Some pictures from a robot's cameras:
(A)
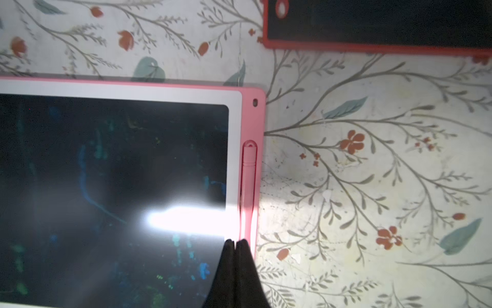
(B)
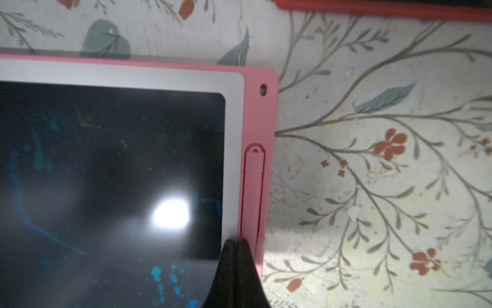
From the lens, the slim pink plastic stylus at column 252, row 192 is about eighty-eight millimetres away.
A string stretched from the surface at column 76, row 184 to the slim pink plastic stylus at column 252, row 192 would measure eighty-nine millimetres.
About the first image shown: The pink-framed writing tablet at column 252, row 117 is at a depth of one hundred sixteen millimetres.
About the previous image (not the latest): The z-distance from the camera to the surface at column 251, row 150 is one hundred twenty millimetres.
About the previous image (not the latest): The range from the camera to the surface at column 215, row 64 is one hundred fifteen millimetres.
